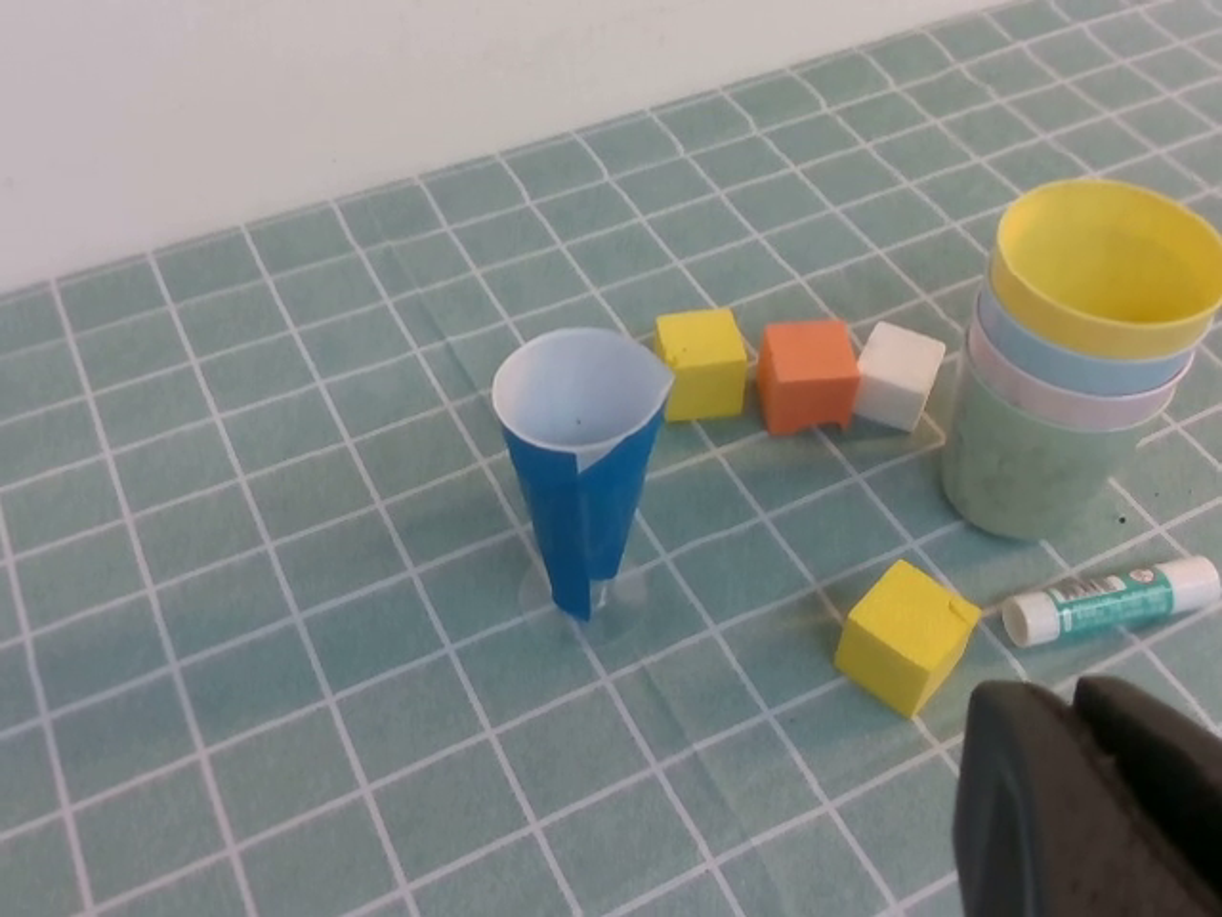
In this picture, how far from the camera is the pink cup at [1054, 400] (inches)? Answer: 15.9 inches
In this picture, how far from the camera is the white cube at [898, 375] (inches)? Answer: 19.8 inches
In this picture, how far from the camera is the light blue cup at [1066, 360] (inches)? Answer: 15.4 inches
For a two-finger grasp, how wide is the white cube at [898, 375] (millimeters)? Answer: 33 millimeters
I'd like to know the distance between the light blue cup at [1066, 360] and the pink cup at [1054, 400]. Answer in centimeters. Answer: 1.8 centimeters
